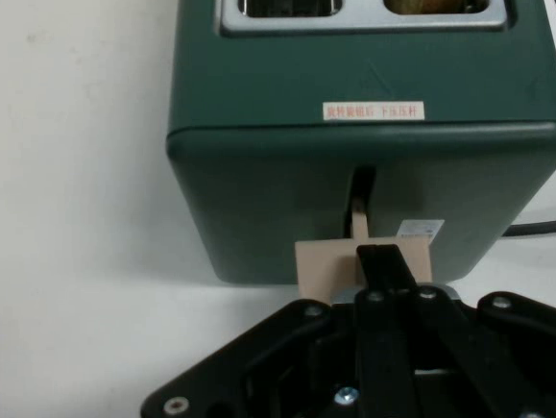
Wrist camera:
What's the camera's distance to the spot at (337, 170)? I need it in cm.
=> around 18.1 cm
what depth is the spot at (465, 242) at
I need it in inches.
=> around 9.6 in
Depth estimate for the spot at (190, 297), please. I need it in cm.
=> around 31.4 cm
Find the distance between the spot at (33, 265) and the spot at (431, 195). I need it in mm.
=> around 228 mm
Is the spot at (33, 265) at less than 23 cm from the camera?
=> no
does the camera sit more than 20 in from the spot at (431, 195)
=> no
